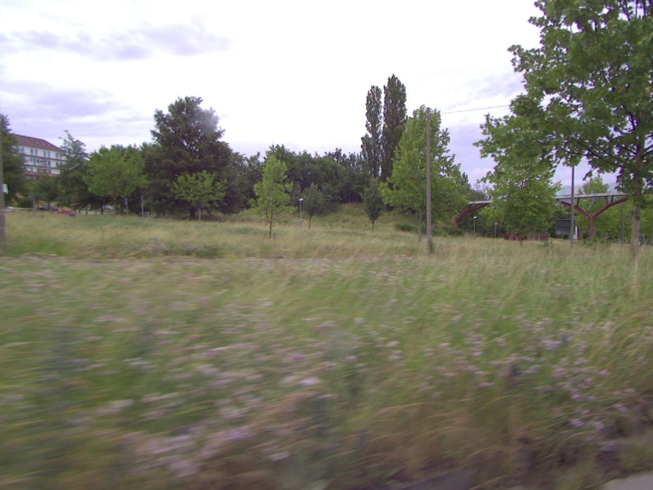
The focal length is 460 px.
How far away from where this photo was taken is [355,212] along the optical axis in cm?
7712

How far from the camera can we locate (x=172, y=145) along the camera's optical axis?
52.8m

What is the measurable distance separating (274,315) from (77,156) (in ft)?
219

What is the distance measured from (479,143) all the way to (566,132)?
236 centimetres

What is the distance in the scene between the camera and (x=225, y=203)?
56798 mm

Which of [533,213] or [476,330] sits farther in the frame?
[533,213]

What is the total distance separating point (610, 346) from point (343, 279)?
3054 millimetres

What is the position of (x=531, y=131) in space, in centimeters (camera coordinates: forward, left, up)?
(1240, -532, 285)

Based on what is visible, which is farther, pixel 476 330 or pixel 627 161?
pixel 627 161

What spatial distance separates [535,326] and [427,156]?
3537 cm

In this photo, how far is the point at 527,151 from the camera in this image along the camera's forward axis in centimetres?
1272

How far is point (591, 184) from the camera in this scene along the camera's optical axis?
246 feet

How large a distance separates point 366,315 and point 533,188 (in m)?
53.4

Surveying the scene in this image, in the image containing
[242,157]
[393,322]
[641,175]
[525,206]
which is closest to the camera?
[393,322]

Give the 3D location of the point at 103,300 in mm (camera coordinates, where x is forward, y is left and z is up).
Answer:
(3283, 1617, -386)

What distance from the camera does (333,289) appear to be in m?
4.93

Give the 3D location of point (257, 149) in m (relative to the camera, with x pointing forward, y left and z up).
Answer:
(78.56, 11.96, 15.70)

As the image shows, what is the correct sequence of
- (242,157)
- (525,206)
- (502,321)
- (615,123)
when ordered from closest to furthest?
(502,321)
(615,123)
(525,206)
(242,157)

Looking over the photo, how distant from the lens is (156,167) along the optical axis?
5494cm

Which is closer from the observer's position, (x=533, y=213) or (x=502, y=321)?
(x=502, y=321)

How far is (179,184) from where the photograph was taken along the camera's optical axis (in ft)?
157

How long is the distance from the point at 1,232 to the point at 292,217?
4805cm

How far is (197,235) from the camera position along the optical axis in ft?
84.4
